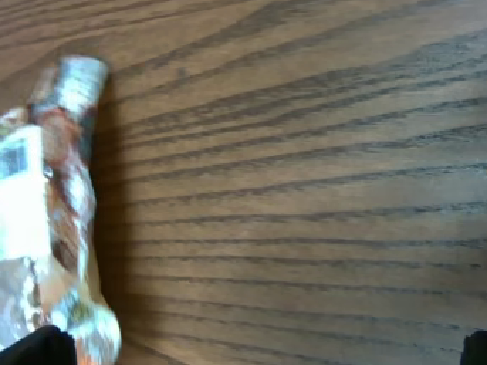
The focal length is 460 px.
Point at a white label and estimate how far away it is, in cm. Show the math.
Pixel: (14, 237)
Opposite edges: (2, 142), (11, 259)
Apparent span = √((11 − 2)² + (259 − 142)²) = 117 px
True span ≈ 4.5 cm
Distance from the camera = focal length × true span / apparent span = 460 × 4.5 / 117 = 17.7 cm
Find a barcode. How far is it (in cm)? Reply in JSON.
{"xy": [12, 159], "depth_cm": 17.3}
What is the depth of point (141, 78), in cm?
17.5
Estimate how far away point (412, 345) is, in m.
0.131
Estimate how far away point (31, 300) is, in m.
0.164
